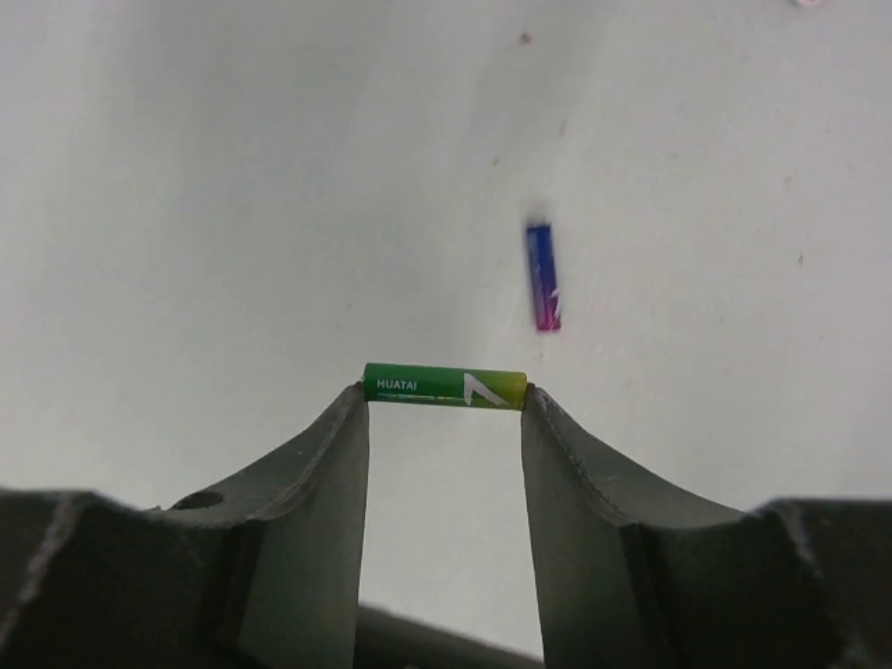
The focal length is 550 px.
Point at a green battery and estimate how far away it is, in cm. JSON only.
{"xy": [413, 383], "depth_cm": 14.5}
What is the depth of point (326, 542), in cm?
9.1
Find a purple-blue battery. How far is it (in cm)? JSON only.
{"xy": [540, 250], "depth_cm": 21.8}
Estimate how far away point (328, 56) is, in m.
0.209
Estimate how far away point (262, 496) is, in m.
0.077
